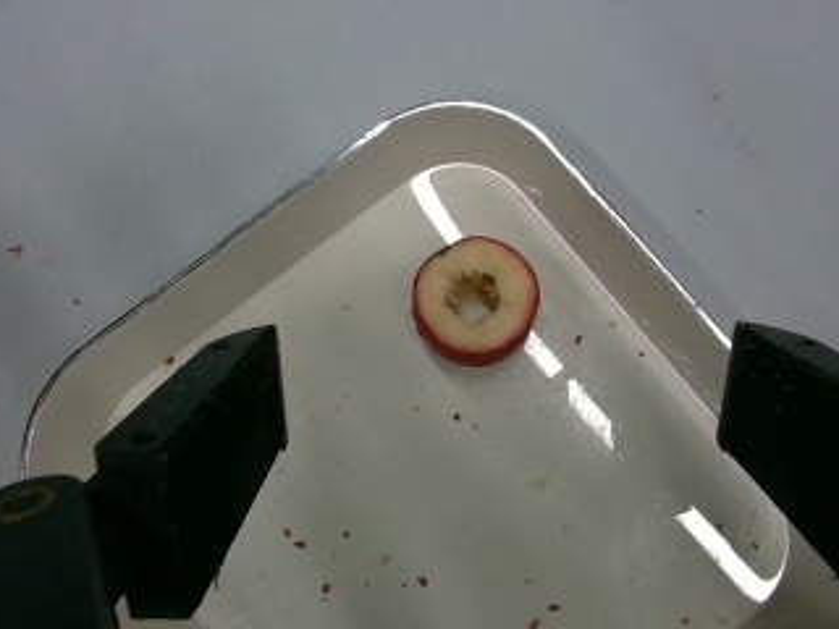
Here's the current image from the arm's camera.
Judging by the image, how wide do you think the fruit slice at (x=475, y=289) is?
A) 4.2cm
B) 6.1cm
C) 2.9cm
C

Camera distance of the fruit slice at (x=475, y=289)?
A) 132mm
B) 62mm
A

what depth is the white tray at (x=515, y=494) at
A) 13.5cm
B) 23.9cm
A

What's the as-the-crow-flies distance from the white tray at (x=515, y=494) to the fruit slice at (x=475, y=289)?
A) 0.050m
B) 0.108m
A

